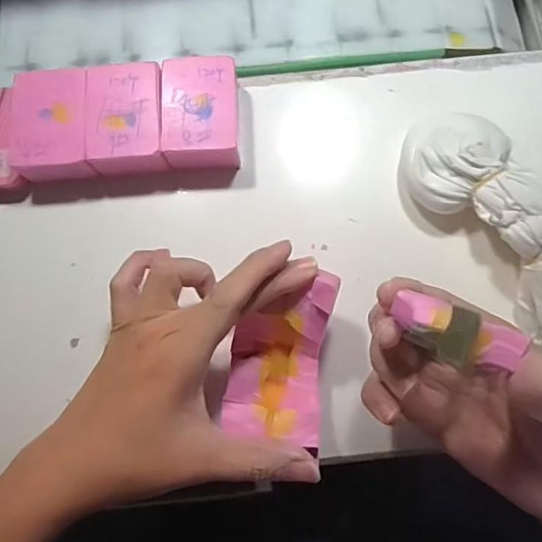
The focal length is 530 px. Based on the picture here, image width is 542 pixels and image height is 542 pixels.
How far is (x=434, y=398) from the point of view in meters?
0.29

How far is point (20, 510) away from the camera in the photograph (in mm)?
271

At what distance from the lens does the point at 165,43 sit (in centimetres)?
36.9

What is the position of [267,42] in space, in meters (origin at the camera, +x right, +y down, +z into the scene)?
(-0.003, -0.170, 0.368)

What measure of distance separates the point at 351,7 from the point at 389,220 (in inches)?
6.44

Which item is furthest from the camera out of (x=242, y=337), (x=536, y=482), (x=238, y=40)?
(x=238, y=40)

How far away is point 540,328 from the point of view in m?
0.32

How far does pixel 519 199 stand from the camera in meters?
0.31

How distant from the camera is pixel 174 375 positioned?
27.3cm

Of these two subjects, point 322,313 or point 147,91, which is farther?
point 147,91

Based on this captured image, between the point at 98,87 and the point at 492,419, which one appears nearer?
the point at 492,419

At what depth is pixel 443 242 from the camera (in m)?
0.35

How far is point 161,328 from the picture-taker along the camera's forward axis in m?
0.28

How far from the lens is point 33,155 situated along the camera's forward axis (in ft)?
1.08

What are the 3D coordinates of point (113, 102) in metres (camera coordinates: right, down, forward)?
(-0.104, -0.113, 0.336)

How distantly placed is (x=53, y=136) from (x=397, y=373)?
0.25 m

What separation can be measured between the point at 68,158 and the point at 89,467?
0.18m

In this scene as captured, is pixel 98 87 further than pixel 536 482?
Yes

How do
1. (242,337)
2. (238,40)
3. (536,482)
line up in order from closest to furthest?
(536,482) → (242,337) → (238,40)

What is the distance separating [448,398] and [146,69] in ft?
0.89

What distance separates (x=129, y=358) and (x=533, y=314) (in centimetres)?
23.5

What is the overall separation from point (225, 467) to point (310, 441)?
4.8 centimetres

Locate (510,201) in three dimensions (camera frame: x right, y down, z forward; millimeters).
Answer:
(142, -44, 310)
